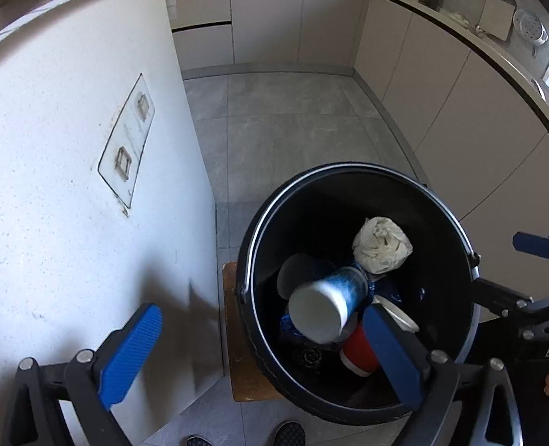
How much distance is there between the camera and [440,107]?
804 mm

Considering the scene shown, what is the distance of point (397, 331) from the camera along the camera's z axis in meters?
0.080

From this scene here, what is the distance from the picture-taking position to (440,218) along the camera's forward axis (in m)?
0.217

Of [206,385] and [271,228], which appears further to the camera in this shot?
[206,385]

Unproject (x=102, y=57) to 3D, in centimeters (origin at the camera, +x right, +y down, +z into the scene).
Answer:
(-16.3, -16.7, 15.0)

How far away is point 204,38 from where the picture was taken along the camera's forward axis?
117.3 cm

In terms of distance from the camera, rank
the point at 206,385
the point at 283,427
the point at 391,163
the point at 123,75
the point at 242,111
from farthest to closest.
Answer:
the point at 242,111 > the point at 391,163 > the point at 283,427 > the point at 206,385 > the point at 123,75

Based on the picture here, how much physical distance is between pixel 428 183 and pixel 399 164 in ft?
0.647

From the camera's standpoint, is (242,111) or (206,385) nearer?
(206,385)

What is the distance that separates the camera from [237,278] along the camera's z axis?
6.83 inches

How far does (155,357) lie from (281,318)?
16.9 cm

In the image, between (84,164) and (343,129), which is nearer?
(84,164)

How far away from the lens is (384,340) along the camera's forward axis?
3.32 inches

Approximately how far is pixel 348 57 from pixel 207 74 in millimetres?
1003

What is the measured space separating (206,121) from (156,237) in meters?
1.080

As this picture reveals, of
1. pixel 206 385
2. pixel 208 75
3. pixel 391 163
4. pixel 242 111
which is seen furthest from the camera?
pixel 208 75

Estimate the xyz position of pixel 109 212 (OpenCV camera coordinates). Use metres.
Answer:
(-0.157, -0.012, 0.194)

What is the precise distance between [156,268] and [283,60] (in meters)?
1.649

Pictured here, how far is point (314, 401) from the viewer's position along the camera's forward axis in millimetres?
132

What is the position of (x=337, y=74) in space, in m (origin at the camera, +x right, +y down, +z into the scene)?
(0.484, -1.115, 1.540)

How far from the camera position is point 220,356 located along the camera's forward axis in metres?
0.683

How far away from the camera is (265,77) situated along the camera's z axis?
1.450 m

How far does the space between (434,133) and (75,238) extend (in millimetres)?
1242
